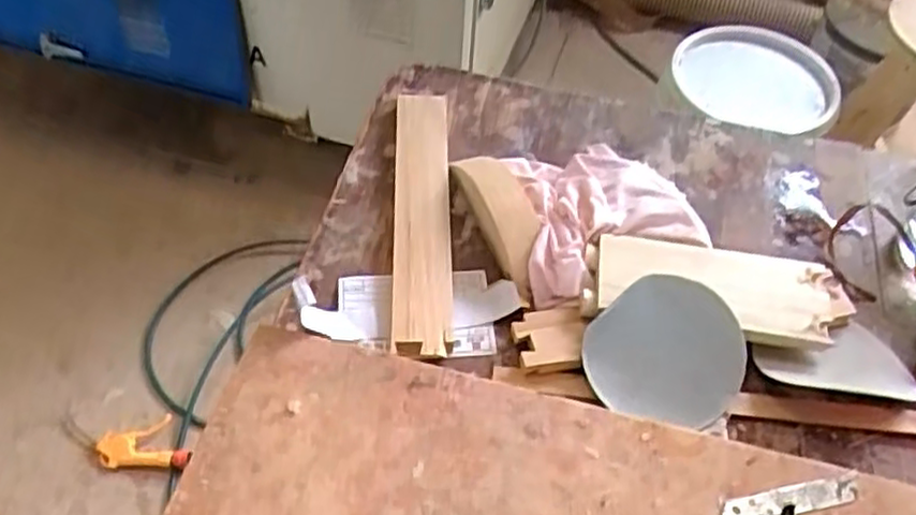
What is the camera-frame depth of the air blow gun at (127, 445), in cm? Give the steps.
Edges: (62, 425), (172, 419)
Real size across the line of sight ≈ 18.8 cm
Size in the image = √((172 - 62)² + (425 - 419)²) = 110 px
Focal length ≈ 770 px
Depth = focal length · real size / size in the image = 770 · 18.8 / 110 = 131.6 cm
